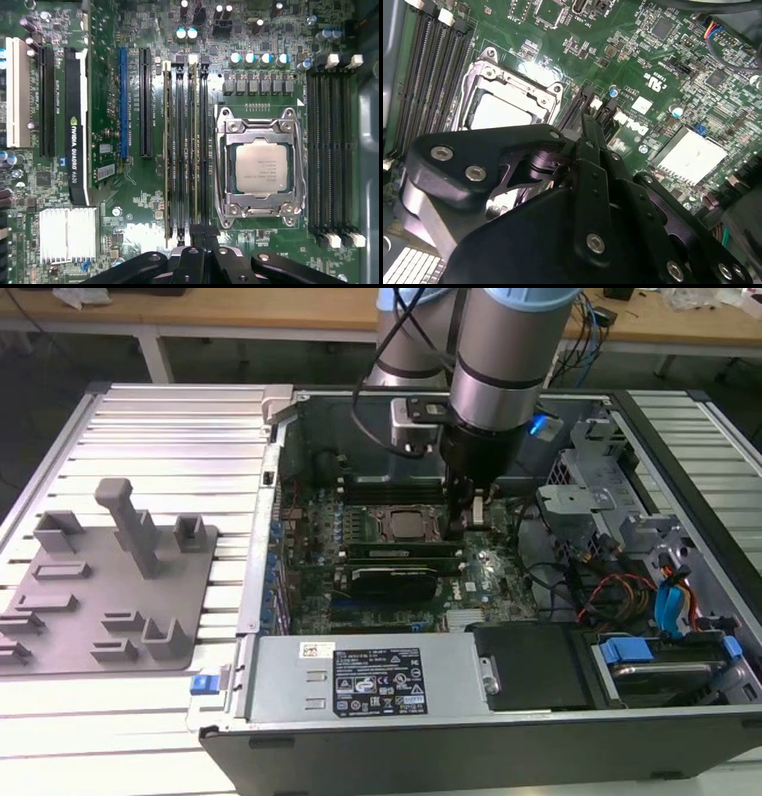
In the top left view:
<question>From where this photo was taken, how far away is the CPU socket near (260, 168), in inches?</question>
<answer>7.7 in</answer>
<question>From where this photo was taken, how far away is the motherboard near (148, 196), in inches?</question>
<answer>7.8 in</answer>
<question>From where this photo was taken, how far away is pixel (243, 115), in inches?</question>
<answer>7.9 in</answer>
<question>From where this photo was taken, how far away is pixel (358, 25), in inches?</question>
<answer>7.7 in</answer>
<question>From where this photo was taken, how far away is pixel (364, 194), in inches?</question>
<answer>7.9 in</answer>
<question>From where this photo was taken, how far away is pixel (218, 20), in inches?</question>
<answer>7.7 in</answer>
